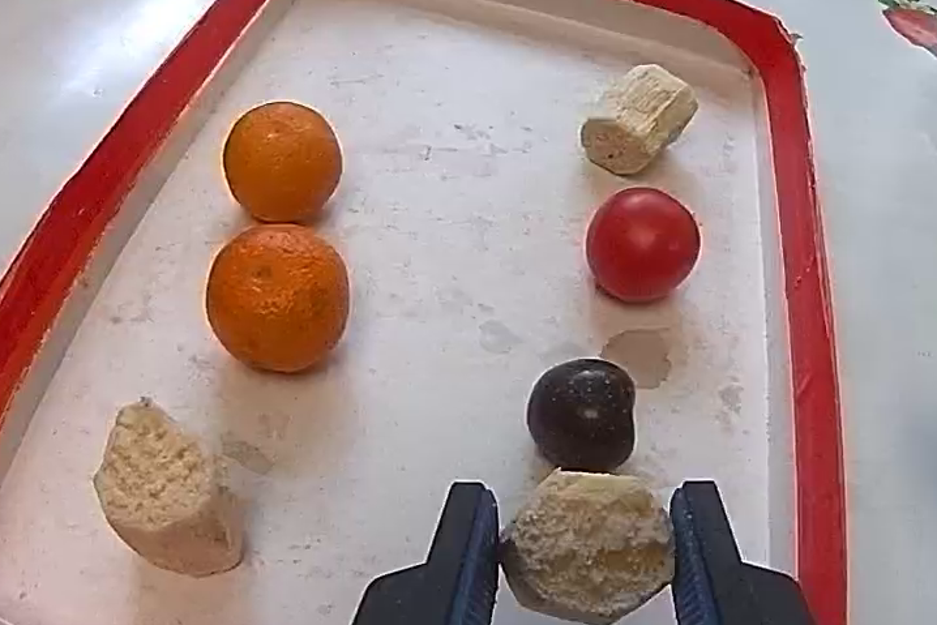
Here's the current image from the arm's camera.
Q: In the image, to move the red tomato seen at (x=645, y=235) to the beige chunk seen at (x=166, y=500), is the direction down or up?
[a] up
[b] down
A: [b] down
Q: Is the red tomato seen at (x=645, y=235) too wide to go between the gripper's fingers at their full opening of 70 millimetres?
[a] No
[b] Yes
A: [a] No
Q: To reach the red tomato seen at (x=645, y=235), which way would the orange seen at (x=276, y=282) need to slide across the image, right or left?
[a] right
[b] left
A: [a] right
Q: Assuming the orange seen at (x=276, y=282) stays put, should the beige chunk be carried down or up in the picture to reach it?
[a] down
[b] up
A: [b] up
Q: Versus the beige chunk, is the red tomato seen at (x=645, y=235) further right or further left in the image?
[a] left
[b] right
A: [b] right
